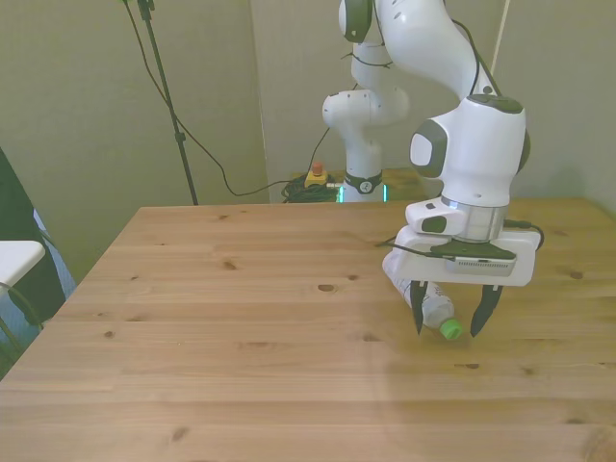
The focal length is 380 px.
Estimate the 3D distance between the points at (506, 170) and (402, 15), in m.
0.331
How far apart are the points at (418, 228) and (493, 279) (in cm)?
14.1
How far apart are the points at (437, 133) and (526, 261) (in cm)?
21.7
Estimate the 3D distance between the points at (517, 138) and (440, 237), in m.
0.151
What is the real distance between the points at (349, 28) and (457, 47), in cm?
24.5
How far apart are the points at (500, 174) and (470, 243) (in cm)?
9.9
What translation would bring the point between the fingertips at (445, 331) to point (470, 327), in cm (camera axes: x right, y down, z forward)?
4.0, -0.5, 0.2
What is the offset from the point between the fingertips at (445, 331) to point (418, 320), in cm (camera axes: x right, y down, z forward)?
-4.7, -2.2, -1.7
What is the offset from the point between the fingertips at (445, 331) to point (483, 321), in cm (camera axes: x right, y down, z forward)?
5.0, -2.1, -2.3
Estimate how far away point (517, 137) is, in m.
0.449
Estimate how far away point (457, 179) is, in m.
0.486
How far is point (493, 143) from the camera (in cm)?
44.8
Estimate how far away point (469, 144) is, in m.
0.462
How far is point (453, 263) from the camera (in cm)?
53.1
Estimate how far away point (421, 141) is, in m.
0.541
